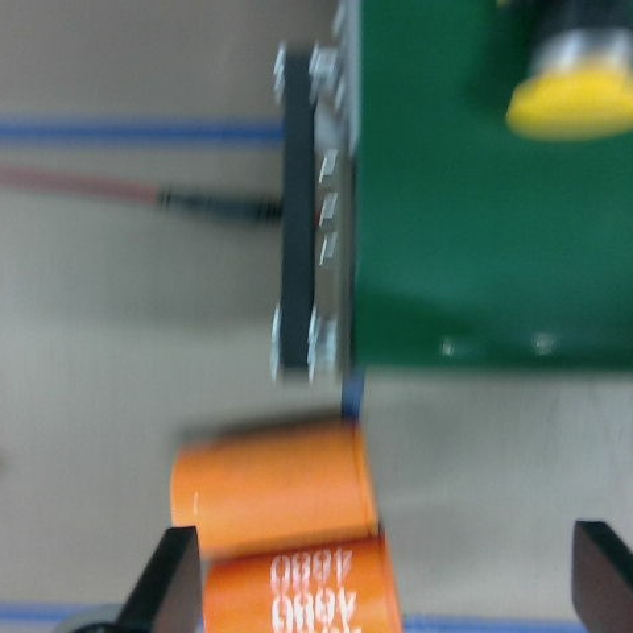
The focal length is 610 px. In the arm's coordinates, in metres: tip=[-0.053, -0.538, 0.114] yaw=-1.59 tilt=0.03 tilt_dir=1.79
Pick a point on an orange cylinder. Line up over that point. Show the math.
Orange cylinder: at (281, 488)
Going straight down, the gripper lands at: (369, 409)
Gap right in the image ~ -0.038 m
Gap up in the image ~ -0.022 m
Image right, in the arm's axes = (cos(yaw), sin(yaw)) = (cos(-1.59), sin(-1.59)) = (-0.019, -1.000)
Image up, in the arm's axes = (-sin(yaw), cos(yaw)) = (1.000, -0.019)
Move = gap right * image right + gap up * image up = -0.038 * (-0.019, -1.000) + (-0.022) * (1.000, -0.019) = (-0.021, 0.038) m
Goal = tip + move = (-0.053, -0.538) + (-0.021, 0.038) = (-0.074, -0.500) m
Length of the move = sqrt((-0.021)**2 + 0.038**2) = 0.043 m
Lined up to begin with (within 0.02 m)? 0.043 >= 0.02, so no
